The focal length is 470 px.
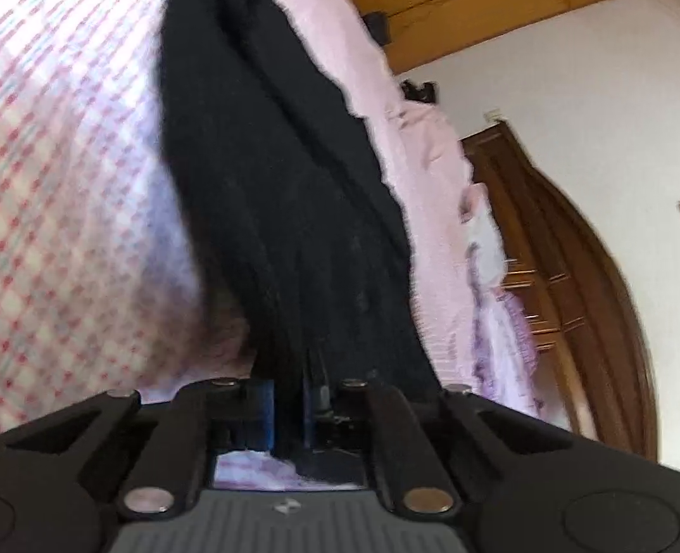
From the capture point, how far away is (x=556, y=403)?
163.2 centimetres

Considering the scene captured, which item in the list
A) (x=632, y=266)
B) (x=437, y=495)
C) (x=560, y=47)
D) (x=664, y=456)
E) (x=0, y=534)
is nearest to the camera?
(x=0, y=534)

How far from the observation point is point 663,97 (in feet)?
6.729

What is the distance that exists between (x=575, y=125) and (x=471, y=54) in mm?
970

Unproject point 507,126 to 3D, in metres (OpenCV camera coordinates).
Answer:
(0.868, -0.747, 2.243)

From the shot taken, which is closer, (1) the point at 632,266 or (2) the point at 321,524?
(2) the point at 321,524

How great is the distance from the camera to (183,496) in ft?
0.202

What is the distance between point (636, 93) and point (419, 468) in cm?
284.0

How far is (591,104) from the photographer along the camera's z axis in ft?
7.331

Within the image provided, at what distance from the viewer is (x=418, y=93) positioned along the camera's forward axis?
2310mm

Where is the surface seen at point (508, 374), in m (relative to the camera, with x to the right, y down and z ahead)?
(0.450, 0.261, 1.198)

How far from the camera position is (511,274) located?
6.163 feet

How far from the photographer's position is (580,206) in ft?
6.650

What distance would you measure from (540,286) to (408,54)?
1.864 metres

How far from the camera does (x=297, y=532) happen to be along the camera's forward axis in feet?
0.190

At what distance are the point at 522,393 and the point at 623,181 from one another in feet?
4.162

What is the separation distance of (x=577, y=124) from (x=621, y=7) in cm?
125.9

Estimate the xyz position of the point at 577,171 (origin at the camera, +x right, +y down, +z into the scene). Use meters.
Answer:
(1.184, -0.494, 2.110)

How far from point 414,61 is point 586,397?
234.8 cm

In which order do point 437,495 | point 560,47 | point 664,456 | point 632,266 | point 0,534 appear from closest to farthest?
point 0,534 < point 437,495 < point 664,456 < point 632,266 < point 560,47

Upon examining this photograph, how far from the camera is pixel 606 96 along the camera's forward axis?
7.275ft

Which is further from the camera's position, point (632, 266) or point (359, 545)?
point (632, 266)

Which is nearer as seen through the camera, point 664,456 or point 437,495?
point 437,495
